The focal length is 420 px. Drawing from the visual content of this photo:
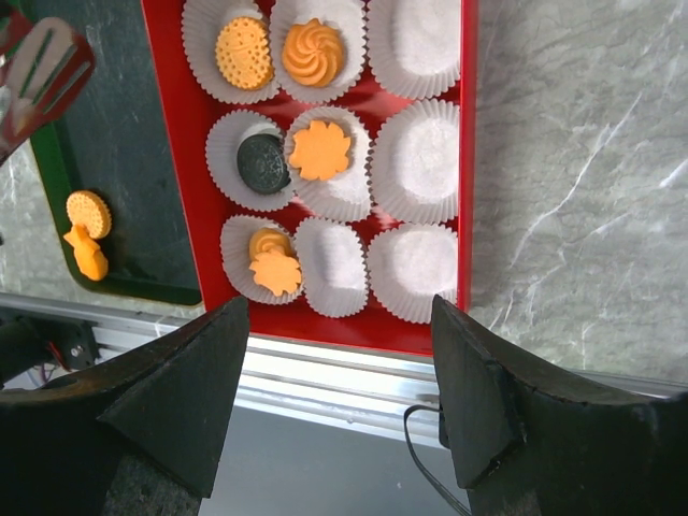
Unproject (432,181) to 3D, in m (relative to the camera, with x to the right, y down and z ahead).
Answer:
(0.057, -0.052, 0.298)

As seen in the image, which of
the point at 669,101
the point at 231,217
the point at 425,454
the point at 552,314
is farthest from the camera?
the point at 425,454

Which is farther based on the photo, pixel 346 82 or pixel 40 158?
pixel 40 158

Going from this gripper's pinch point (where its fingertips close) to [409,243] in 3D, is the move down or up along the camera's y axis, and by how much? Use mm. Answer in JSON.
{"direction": "up", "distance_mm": 27}

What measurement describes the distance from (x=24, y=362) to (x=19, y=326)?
4.5 cm

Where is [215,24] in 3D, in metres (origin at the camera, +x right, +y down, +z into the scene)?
(-0.099, -0.167, 0.303)

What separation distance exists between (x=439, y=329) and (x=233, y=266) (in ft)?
0.851

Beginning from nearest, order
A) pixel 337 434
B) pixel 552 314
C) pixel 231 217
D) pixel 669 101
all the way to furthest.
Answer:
pixel 669 101 → pixel 552 314 → pixel 231 217 → pixel 337 434

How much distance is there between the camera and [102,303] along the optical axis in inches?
18.75

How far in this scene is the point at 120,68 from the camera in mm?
356

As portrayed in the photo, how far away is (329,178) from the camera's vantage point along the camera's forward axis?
0.313 m

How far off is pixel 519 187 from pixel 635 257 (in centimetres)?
8.7

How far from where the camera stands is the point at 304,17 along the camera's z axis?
284 millimetres

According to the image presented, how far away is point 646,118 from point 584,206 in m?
0.060

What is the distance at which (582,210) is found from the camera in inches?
10.84

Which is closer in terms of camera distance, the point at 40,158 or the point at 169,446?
the point at 169,446

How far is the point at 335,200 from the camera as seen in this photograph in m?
0.323

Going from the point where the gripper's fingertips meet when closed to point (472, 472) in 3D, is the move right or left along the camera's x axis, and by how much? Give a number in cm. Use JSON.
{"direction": "right", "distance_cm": 3.2}

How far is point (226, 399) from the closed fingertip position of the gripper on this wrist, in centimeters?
4.7

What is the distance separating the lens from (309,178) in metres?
0.309

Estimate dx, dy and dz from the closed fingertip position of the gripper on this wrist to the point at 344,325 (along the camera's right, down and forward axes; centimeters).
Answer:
(-0.1, 3.6, 17.9)

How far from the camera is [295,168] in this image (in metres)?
0.308

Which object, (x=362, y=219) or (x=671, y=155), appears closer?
(x=671, y=155)

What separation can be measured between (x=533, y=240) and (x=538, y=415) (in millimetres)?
255

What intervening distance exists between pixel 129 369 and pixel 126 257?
1.298 ft

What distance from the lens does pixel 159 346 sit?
0.097 metres

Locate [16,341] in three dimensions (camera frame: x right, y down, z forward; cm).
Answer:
(-39.6, 10.1, 49.3)
